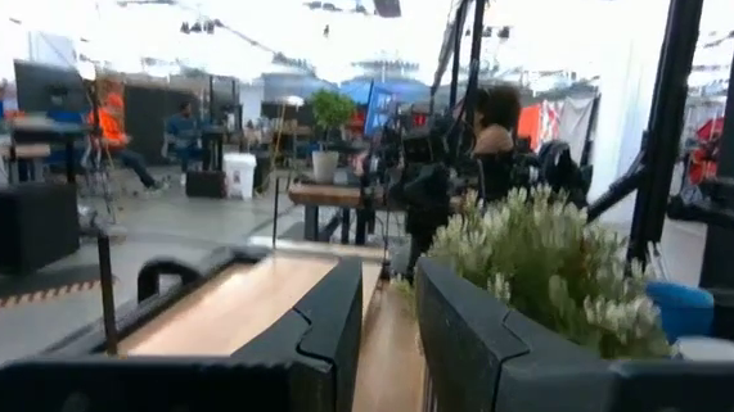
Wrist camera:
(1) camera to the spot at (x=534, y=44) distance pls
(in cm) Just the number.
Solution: 396.6
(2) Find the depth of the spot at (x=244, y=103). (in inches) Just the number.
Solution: 192.2
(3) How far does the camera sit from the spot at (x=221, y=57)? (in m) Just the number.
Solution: 4.773
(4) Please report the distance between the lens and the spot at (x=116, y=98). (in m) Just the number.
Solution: 4.608
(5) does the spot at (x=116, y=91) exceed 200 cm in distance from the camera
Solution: Yep
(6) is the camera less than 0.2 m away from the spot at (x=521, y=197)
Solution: Nope
